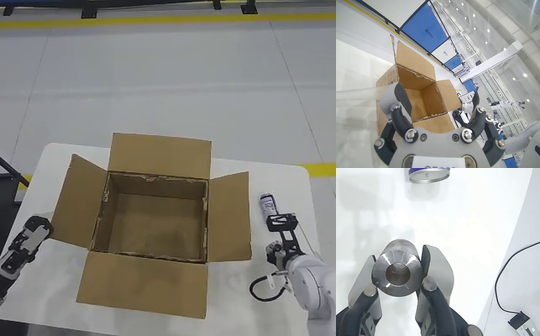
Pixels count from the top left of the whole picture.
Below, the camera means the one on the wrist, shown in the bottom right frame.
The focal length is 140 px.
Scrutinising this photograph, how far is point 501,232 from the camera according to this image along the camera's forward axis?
216mm

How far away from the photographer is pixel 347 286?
173mm

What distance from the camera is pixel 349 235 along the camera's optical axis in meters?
0.157

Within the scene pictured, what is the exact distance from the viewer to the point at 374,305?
0.077m

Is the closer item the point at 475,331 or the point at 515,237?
the point at 475,331

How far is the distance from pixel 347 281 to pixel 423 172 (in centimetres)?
17.0

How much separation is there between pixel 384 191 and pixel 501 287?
97.2 centimetres

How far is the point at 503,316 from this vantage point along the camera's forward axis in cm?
103.0

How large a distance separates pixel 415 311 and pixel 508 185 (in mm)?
226

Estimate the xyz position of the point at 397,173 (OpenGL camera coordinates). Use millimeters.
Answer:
(-48, 95, -156)

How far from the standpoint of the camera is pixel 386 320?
205mm

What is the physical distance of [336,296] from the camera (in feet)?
0.564

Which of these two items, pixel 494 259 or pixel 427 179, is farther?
pixel 494 259

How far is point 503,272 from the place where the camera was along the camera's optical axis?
935 mm

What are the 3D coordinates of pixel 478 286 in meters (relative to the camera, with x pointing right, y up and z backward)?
(0.059, -0.054, -0.229)

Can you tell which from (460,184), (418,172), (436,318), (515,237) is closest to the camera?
(436,318)

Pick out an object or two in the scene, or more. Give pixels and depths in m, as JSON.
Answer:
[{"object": "short steel cylinder", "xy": [397, 274], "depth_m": 0.101}]

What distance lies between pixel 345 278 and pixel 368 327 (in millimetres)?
132
